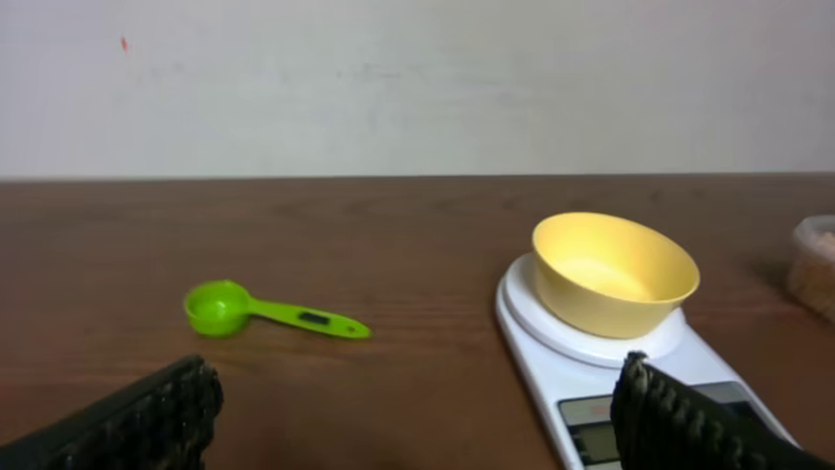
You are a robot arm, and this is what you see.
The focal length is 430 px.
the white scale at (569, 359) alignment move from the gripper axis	Right by 10.5 cm; down by 13.8 cm
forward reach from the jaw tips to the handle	19.8 cm
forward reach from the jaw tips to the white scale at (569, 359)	15.9 cm
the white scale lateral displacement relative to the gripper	Right by 10.5 cm
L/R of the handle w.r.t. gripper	Left
